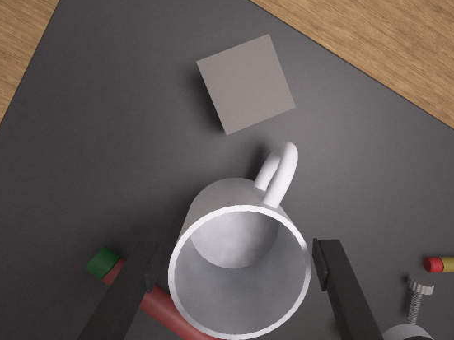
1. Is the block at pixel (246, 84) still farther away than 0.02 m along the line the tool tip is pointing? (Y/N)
Y.
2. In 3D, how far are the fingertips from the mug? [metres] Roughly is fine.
0.08 m.
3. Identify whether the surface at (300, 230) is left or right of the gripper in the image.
Right.
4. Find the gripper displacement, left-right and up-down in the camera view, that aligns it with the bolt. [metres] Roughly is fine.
Right by 0.14 m, down by 0.09 m.
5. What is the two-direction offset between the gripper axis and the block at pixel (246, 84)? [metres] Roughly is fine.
Right by 0.00 m, up by 0.08 m.
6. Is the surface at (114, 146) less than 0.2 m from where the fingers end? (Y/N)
Y.
